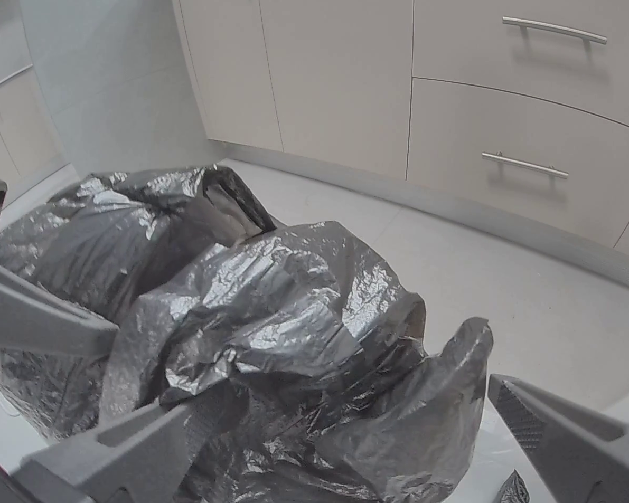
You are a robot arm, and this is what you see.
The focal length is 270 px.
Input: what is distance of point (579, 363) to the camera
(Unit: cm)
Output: 31.3 centimeters from the camera.
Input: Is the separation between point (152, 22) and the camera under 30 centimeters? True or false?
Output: false
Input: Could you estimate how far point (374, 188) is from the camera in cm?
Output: Its depth is about 71.7 centimeters.
